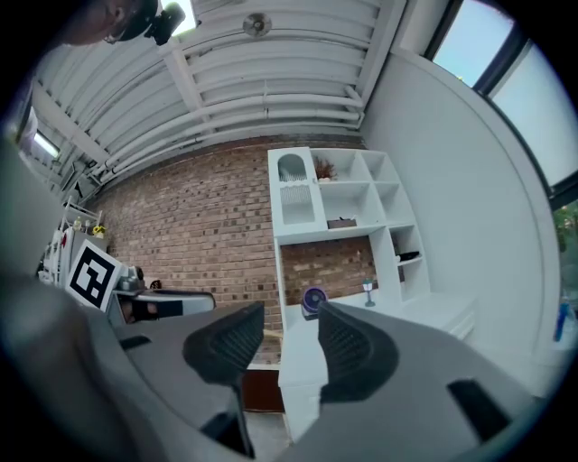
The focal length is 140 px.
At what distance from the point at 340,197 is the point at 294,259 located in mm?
601

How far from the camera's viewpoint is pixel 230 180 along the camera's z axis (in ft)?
3.882

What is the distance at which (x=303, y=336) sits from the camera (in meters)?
0.608

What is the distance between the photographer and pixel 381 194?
3.200 feet

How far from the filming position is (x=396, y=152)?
0.948 meters

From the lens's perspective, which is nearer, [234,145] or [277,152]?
[277,152]

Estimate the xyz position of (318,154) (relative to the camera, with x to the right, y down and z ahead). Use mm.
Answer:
(221, -599, 951)

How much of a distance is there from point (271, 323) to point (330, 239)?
772 mm

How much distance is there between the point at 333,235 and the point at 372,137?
1.334 meters

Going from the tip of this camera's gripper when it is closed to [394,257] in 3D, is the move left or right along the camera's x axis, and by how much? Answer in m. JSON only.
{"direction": "right", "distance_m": 0.644}

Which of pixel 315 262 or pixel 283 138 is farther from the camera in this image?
pixel 283 138

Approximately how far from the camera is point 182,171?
1222 millimetres

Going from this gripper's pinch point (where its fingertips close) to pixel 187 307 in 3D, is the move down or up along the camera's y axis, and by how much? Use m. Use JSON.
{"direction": "down", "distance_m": 0.041}

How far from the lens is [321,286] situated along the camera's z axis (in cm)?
95.1

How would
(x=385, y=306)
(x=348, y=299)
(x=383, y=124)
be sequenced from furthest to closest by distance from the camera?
1. (x=383, y=124)
2. (x=348, y=299)
3. (x=385, y=306)

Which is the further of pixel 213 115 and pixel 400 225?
pixel 213 115

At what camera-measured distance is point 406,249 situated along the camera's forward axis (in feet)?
2.770

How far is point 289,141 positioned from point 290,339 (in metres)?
1.736

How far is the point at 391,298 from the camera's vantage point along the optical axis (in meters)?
0.714

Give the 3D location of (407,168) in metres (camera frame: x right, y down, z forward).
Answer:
(0.984, -0.538, 0.862)

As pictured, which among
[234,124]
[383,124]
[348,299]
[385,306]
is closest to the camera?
[385,306]

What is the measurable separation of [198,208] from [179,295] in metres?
1.225

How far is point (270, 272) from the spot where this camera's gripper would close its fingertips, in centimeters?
90.7

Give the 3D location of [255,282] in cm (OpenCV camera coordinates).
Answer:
(-25.2, 36.8, 94.9)

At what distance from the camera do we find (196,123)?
1160 mm

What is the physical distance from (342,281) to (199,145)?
2.118 metres

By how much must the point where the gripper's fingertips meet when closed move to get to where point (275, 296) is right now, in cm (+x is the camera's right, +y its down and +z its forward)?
(-9.8, 40.6, 81.9)
